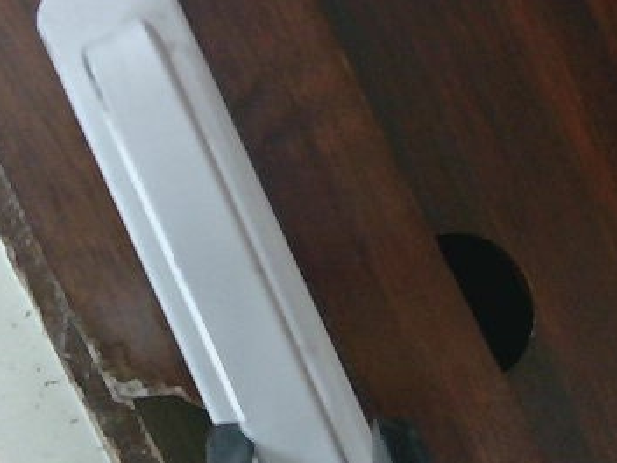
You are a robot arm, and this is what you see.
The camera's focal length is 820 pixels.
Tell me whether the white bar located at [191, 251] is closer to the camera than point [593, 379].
yes
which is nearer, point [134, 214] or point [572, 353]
point [134, 214]
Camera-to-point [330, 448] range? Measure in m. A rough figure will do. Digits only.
0.15
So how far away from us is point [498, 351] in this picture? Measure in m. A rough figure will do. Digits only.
0.20
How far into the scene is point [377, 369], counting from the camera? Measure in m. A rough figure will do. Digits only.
0.19
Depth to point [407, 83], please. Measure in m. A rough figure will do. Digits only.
0.21
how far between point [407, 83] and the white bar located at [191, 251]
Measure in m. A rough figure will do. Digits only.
0.08
